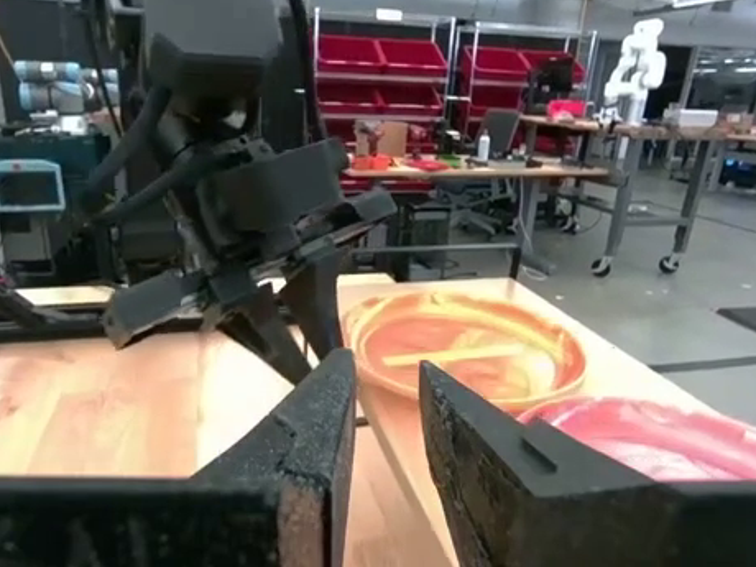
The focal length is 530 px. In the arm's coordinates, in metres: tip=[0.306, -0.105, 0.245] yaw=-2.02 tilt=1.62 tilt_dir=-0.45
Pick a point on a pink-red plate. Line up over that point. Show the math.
Pink-red plate: at (654, 439)
Going straight down, the gripper lands: below the image
Error right in the image ≈ 0.155 m
Error up in the image ≈ 0.126 m
Image right, in the arm's axes = (cos(yaw), sin(yaw)) = (cos(-2.02), sin(-2.02)) = (-0.434, -0.901)
Image up, in the arm's axes = (-sin(yaw), cos(yaw)) = (0.901, -0.434)
Move = error right × image right + error up × image up = 0.155 × (-0.434, -0.901) + 0.126 × (0.901, -0.434) = (0.046, -0.194) m
Goal = tip + move = (0.306, -0.105) + (0.046, -0.194) = (0.352, -0.299) m
Length of the move = √(0.046² + (-0.194)²) = 0.199 m
Already lined up (within 0.02 m)? 0.199 ≥ 0.02, so no
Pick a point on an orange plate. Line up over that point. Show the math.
Orange plate: at (465, 349)
Going straight down, the gripper lands: below the image
Error right in the image ≈ 0.086 m
Error up in the image ≈ 0.228 m
Image right, in the arm's axes = (cos(yaw), sin(yaw)) = (cos(-2.02), sin(-2.02)) = (-0.434, -0.901)
Image up, in the arm's axes = (-sin(yaw), cos(yaw)) = (0.901, -0.434)
Move = error right × image right + error up × image up = 0.086 × (-0.434, -0.901) + 0.228 × (0.901, -0.434) = (0.168, -0.176) m
Goal = tip + move = (0.306, -0.105) + (0.168, -0.176) = (0.474, -0.281) m
Length of the move = √(0.168² + (-0.176)²) = 0.243 m
Already lined up (within 0.02 m)? 0.243 ≥ 0.02, so no
